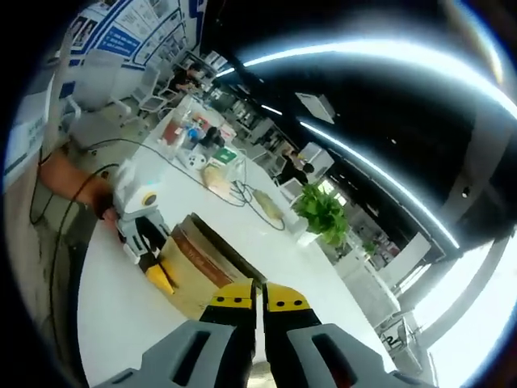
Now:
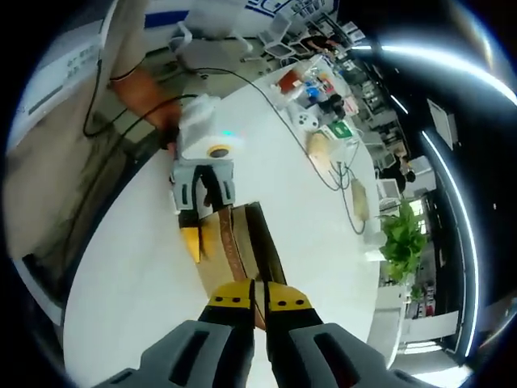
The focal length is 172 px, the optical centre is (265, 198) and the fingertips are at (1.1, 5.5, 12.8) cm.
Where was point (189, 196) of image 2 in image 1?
[141, 242]
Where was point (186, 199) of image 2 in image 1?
[139, 246]
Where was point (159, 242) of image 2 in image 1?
[131, 294]
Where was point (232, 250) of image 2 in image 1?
[202, 260]
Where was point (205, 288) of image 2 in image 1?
[185, 315]
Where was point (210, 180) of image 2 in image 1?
[148, 228]
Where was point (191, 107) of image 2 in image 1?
[123, 169]
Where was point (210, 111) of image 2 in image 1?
[134, 169]
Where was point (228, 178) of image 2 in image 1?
[161, 221]
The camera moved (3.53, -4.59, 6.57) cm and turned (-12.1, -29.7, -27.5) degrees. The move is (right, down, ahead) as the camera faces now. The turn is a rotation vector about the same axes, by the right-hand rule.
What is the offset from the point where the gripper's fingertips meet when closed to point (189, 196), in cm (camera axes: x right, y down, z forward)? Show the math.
Match in image 1: (141, 242)
Lens distortion: too large to triangulate
Depth ≈ 20.3 cm
Right of the camera ≈ -9.7 cm
Down from the camera ≈ -0.4 cm
From the fingertips = (right, down, depth) - fingertips = (-9.7, -0.4, 20.3) - (1.1, 5.5, 12.8) = (-10.8, -5.9, 7.5) cm
Is that point where the fingertips would close? no
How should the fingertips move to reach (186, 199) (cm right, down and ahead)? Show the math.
Match in image 1: (139, 246)
Lens distortion: too large to triangulate
Depth ≈ 20.0 cm
Right of the camera ≈ -10.0 cm
Down from the camera ≈ 0.0 cm
From the fingertips = (right, down, depth) - fingertips = (-10.0, 0.0, 20.0) - (1.1, 5.5, 12.8) = (-11.1, -5.5, 7.2) cm
Is that point where the fingertips would close? no
